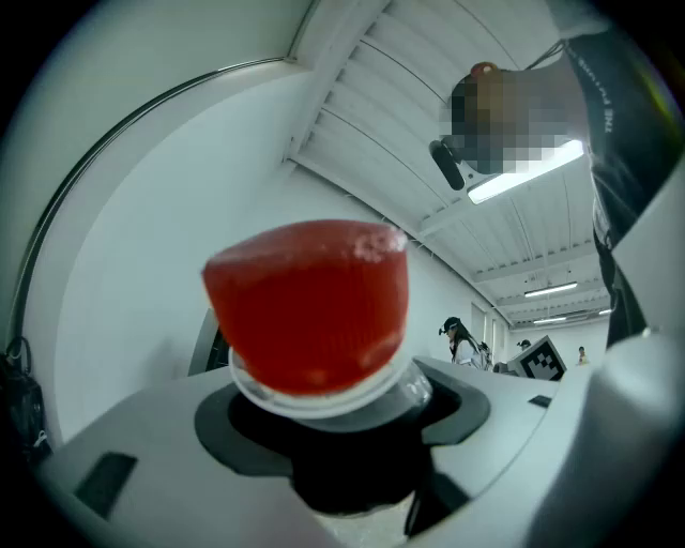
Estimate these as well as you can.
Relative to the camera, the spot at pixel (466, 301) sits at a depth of 274.4 centimeters.
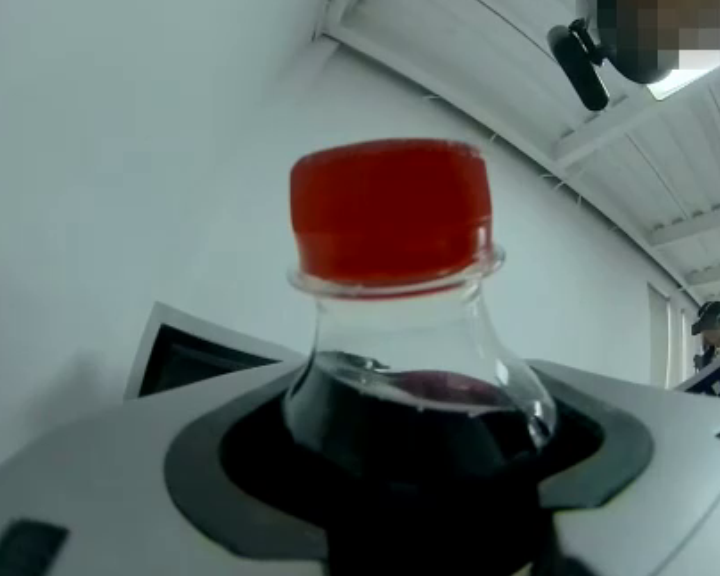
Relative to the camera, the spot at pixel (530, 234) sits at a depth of 158.1 centimeters.
